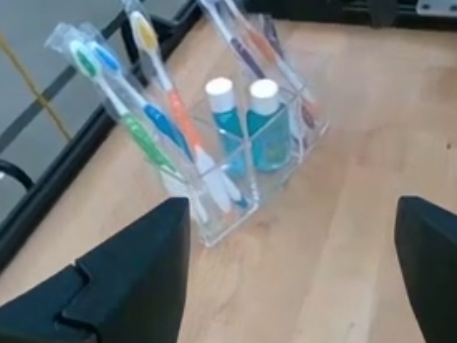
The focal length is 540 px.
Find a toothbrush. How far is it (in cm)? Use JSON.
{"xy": [224, 191], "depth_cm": 44.8}
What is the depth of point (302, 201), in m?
0.465
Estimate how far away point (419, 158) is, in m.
0.481
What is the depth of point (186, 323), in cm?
39.4
